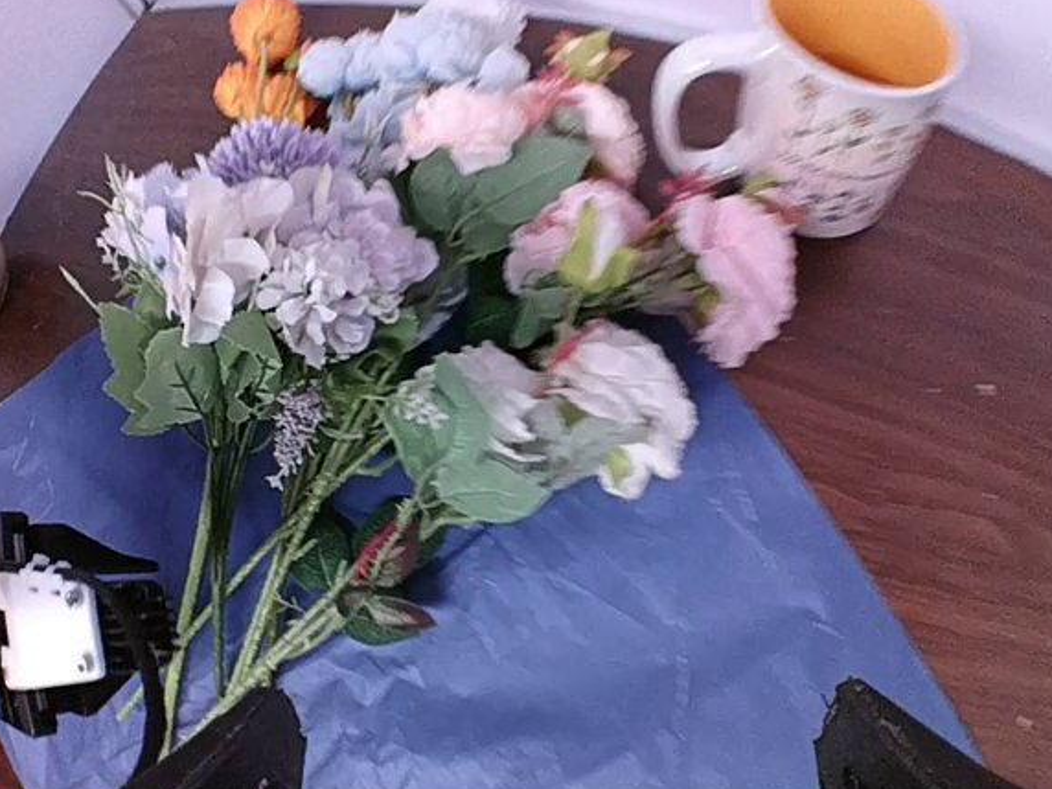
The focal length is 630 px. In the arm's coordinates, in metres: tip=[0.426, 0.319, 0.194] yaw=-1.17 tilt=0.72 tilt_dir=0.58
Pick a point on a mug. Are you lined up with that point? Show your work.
Mug: at (848, 61)
Where the gripper would land if lowered vertically: (623, 636)
Offset right in the picture ≈ 0.128 m
Offset up in the picture ≈ 0.246 m
Picture right, in the arm's axes = (cos(yaw), sin(yaw)) = (cos(-1.17), sin(-1.17)) = (0.390, -0.921)
Picture up, in the arm's axes = (-sin(yaw), cos(yaw)) = (0.921, 0.390)
Move = offset right × picture right + offset up × picture up = 0.128 × (0.390, -0.921) + 0.246 × (0.921, 0.390) = (0.276, -0.022) m
Target = tip + move = (0.426, 0.319) + (0.276, -0.022) = (0.702, 0.297) m
Distance to move = √(0.276² + (-0.022)²) = 0.277 m
Lined up (within 0.02 m)? 0.277 ≥ 0.02, so no
